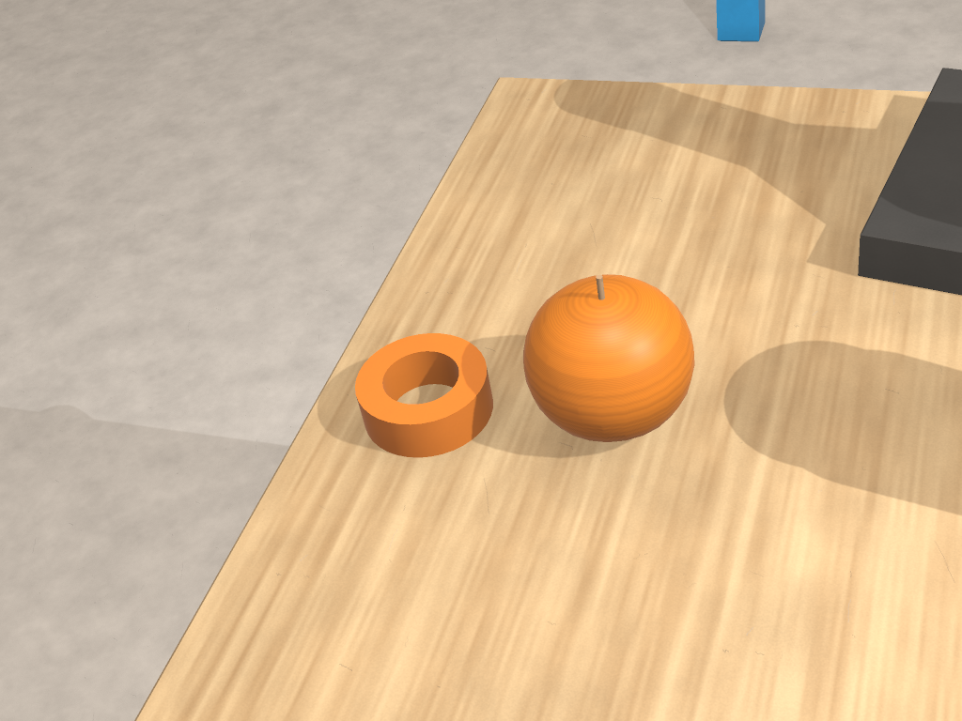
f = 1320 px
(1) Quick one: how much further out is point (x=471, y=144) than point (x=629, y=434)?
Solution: 203 mm
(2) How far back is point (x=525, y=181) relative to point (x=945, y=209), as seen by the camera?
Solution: 105 mm
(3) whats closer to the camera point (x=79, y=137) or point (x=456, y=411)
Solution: point (x=456, y=411)
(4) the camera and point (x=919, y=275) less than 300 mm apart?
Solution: nope
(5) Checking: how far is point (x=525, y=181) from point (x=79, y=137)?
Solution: 2011 mm
